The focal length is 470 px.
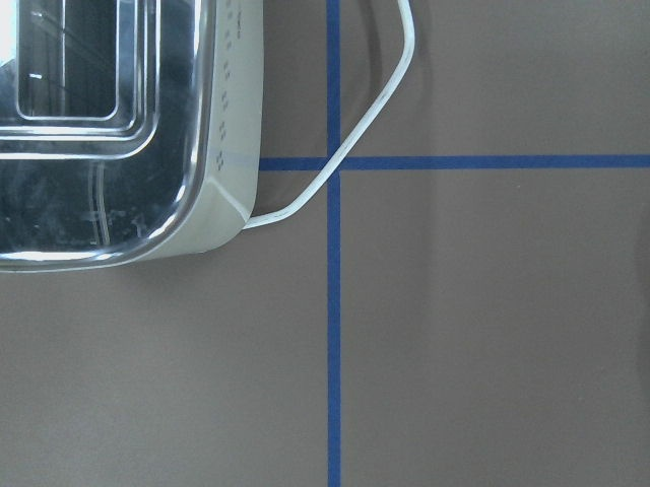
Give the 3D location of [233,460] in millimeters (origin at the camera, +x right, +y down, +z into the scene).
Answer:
(-72, 167, 367)

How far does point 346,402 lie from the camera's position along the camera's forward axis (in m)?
0.366

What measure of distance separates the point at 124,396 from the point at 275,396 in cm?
11.7

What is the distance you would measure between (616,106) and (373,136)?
0.188 meters

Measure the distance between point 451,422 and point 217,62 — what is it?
0.310m

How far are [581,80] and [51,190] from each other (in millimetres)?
364

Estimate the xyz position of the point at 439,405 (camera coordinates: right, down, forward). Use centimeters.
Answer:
(8.9, 12.4, 36.6)

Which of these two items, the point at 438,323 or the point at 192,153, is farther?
the point at 438,323

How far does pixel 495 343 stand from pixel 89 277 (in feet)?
1.038

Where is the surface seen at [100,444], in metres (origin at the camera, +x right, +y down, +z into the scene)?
(-0.175, 0.155, 0.366)

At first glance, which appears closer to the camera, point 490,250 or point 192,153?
point 192,153

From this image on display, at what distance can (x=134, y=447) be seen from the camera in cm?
36.6

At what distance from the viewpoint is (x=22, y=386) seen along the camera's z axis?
1.193 ft

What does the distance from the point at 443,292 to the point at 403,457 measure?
13.2 centimetres

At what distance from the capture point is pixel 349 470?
0.368 metres

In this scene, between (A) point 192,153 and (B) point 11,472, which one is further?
(B) point 11,472

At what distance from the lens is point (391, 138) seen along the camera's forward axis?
0.359m

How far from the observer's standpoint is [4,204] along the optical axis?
180 mm

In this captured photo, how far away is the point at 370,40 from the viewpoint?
35.6cm

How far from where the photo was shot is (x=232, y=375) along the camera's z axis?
36.5 centimetres

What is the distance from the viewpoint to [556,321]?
364 millimetres
